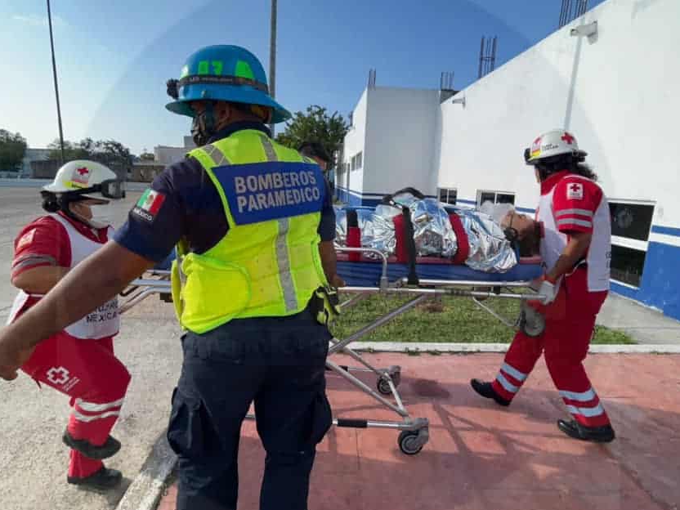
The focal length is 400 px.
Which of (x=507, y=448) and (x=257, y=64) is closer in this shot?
(x=257, y=64)

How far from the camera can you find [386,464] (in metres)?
2.32

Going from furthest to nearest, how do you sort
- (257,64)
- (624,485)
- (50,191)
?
(624,485) > (50,191) > (257,64)

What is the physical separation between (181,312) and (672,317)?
6.02 m

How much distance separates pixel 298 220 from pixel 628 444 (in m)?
2.69

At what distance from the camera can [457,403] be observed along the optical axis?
3.01 metres

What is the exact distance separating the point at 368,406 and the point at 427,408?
428 millimetres

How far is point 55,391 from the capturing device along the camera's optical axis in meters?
2.98

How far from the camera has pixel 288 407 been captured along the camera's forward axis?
1.40 m

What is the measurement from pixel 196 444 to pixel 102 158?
2.03 metres

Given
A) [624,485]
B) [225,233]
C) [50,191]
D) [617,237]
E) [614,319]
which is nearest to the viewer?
[225,233]

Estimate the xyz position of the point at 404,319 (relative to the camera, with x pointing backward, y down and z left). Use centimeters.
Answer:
(-493, 78, -78)

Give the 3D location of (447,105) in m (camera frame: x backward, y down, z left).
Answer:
(-13.62, -5.07, -3.64)

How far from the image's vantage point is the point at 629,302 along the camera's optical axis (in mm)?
5694

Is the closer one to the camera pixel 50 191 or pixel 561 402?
pixel 50 191

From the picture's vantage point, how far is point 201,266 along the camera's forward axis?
1.25 m

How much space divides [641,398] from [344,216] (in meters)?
2.74

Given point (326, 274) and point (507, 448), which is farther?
point (507, 448)

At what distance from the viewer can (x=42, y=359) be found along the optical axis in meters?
1.77

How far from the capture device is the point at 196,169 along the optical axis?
1.15 m

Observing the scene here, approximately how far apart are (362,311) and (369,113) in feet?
39.2

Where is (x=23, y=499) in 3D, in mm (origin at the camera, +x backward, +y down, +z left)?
(-1996, 1206, 1562)

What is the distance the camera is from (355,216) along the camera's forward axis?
2.57m
